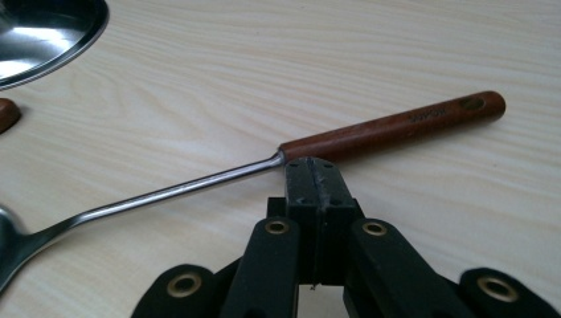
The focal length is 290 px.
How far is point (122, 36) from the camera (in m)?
0.23
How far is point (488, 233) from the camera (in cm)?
12.9
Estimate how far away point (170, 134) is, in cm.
17.3
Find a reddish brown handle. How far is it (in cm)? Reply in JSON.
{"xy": [371, 135], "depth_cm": 14.4}
